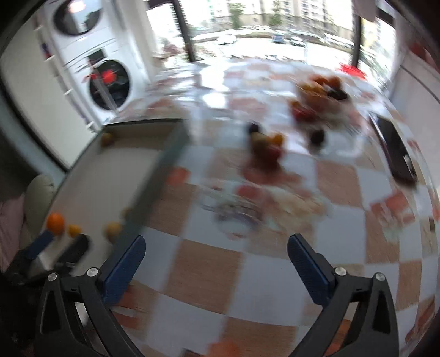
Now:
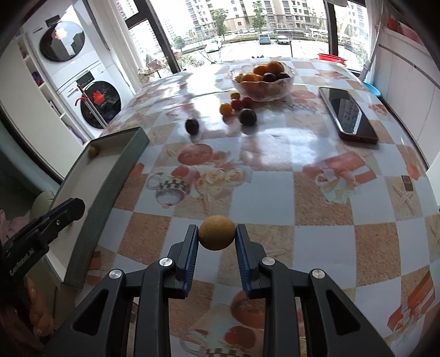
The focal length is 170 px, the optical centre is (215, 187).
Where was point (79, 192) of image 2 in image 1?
[88, 187]
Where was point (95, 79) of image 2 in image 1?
[106, 57]
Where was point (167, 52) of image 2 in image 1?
[187, 38]
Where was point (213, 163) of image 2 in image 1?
[287, 187]
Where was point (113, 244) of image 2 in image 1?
[152, 279]
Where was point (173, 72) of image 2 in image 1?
[191, 60]
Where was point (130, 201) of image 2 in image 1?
[173, 222]
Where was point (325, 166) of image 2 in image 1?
[384, 204]
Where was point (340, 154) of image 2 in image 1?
[392, 192]
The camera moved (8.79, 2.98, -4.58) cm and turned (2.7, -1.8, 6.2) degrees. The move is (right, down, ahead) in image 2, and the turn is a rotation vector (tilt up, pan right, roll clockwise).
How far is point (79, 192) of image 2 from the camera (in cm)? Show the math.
Same point in image 1: (88, 187)
Lens distortion: too large to triangulate
Depth ≈ 28.1 cm
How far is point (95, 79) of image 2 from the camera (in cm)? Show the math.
Same point in image 1: (106, 57)
Lens distortion: too large to triangulate
Depth ≈ 101.6 cm
